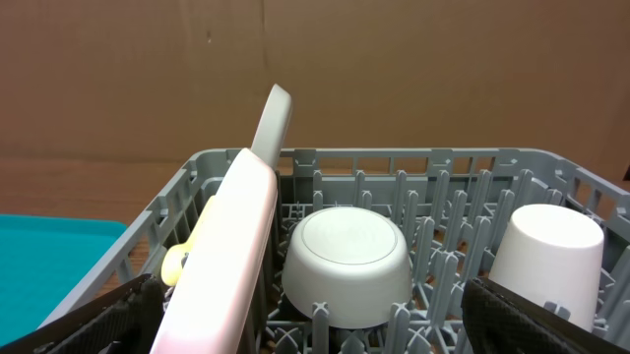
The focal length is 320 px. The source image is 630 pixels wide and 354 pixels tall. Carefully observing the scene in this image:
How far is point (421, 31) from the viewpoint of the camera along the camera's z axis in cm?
52.7

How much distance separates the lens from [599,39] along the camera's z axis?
50.8 centimetres

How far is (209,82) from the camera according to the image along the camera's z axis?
1.957 feet

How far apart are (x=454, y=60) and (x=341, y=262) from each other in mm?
453

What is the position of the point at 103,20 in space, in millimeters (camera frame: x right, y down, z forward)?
(-375, -280, 569)

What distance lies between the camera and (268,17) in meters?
0.540

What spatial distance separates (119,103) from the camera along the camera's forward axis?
63.3 cm

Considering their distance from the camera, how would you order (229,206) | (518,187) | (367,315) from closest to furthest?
(229,206), (367,315), (518,187)

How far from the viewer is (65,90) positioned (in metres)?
0.635

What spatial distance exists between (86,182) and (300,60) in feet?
1.494

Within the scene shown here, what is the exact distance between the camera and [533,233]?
0.235 m

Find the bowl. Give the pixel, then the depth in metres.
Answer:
(345, 262), 0.242 metres

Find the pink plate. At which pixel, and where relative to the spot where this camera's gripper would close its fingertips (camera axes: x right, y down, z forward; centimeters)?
(221, 265), offset (-3.0, -0.4, 1.3)

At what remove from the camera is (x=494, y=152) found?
1.424 feet

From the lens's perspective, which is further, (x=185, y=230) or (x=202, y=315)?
(x=185, y=230)

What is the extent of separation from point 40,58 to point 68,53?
0.062 meters

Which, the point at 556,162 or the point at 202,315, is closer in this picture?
the point at 202,315

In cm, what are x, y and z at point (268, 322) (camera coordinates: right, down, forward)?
(-4.0, 13.3, 28.8)

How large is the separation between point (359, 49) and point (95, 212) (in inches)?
19.73
